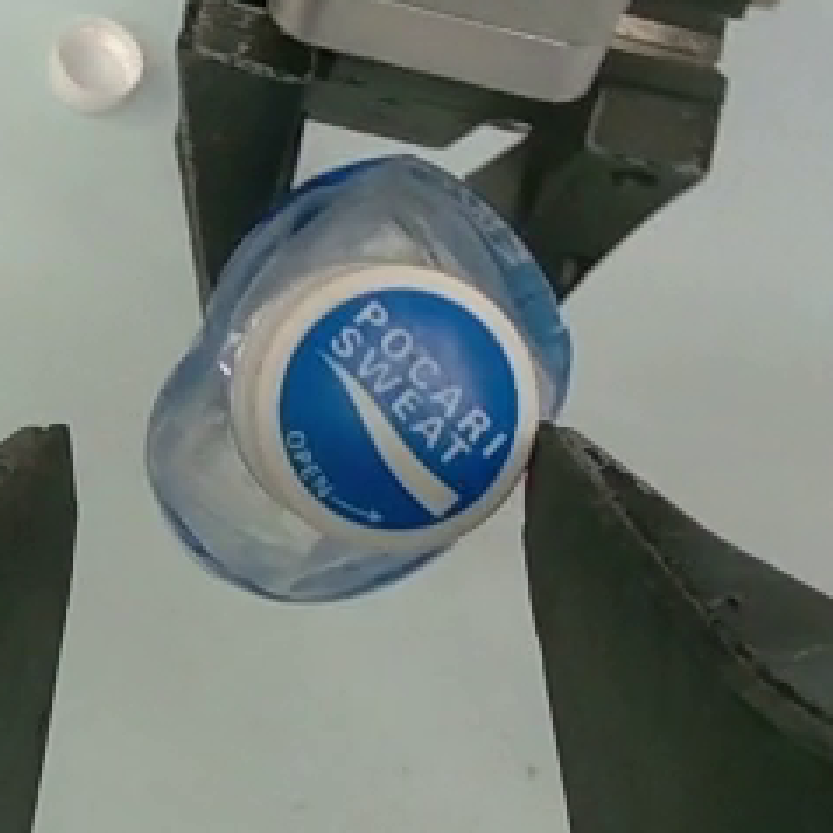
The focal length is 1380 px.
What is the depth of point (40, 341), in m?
0.431
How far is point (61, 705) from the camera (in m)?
0.394
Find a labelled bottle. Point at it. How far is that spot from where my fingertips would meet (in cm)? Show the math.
Where the fingertips would meet: pixel (294, 453), depth ≈ 14.9 cm
Labelled bottle: pixel (386, 404), depth ≈ 13.1 cm
Ahead = object depth - fingertip depth = 13.1 - 14.9 = -1.8 cm
Right of the fingertips ≈ 0.9 cm
Down from the fingertips ≈ -0.7 cm
Distance = √(ahead² + right² + down²) = √((-1.8)² + 0.9² + (-0.7)²) = 2.1 cm
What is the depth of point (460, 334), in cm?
13.2
